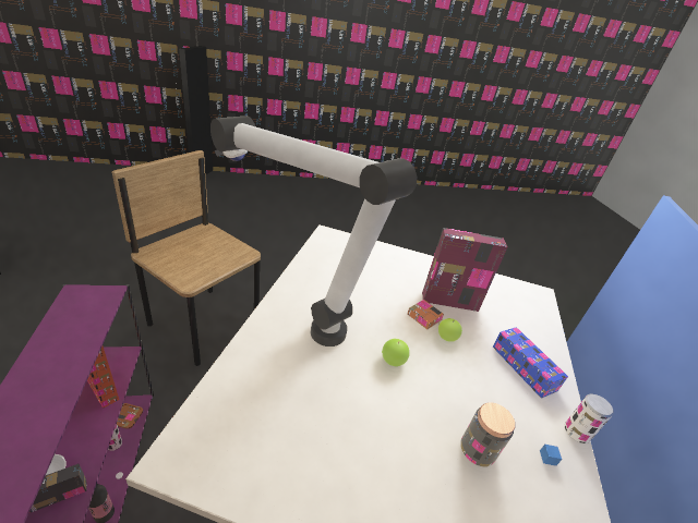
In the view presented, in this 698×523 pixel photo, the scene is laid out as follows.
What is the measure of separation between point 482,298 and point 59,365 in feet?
4.235

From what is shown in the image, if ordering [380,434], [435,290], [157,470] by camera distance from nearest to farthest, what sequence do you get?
1. [157,470]
2. [380,434]
3. [435,290]

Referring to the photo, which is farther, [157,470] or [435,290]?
[435,290]

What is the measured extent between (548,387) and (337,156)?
844 mm

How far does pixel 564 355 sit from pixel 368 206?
0.882 meters

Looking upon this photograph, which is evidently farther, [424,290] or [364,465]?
[424,290]

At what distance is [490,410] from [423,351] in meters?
0.324

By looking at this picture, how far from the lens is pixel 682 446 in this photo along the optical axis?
3.077ft

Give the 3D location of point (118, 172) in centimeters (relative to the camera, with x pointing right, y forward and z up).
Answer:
(-91.6, 156.9, 35.3)

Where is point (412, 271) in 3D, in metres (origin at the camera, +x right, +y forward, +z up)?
(0.248, 1.536, -0.040)

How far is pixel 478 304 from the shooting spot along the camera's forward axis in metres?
1.374

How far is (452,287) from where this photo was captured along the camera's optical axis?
4.407 ft

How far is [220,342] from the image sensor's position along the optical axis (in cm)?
202.5

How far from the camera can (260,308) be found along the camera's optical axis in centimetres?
124.7

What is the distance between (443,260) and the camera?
1.288 m

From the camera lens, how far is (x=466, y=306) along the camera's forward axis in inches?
54.53

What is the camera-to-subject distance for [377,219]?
867 mm

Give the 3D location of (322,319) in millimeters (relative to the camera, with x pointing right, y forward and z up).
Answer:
(-75, 1114, -165)

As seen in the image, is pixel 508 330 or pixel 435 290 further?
pixel 435 290

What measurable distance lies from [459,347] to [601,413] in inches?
15.73

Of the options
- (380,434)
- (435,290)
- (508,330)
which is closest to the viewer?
(380,434)

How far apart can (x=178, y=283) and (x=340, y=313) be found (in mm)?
885

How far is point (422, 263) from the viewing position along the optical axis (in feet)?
5.236
